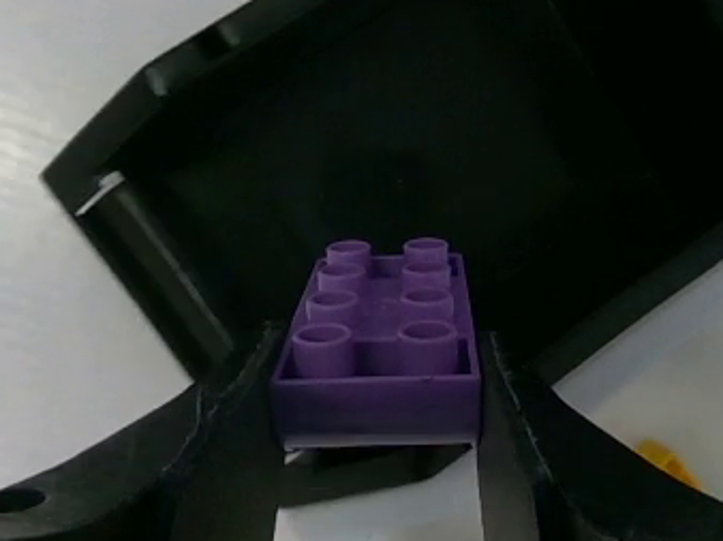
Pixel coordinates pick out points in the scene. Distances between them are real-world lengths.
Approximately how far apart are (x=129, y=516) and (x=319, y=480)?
0.166 meters

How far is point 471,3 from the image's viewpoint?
11.00 inches

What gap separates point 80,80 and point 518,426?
0.692 feet

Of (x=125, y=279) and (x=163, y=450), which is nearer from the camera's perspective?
(x=163, y=450)

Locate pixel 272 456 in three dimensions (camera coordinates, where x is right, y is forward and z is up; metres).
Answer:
(-0.013, 0.129, -0.028)

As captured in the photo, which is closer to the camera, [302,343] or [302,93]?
[302,343]

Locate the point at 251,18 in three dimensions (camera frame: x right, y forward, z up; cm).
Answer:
(-2.5, 19.5, 5.8)

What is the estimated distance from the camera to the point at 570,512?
7.0 cm

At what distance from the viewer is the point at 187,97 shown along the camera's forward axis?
20.5 cm

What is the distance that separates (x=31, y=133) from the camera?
262 mm

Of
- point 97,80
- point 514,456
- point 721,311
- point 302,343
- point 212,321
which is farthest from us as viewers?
point 721,311

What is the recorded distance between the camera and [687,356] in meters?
0.299

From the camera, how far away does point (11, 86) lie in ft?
0.854

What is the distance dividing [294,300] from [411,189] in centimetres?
5.3

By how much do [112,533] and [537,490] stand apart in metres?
0.037

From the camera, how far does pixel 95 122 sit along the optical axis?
20.8 cm

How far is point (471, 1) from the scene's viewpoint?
0.279 m
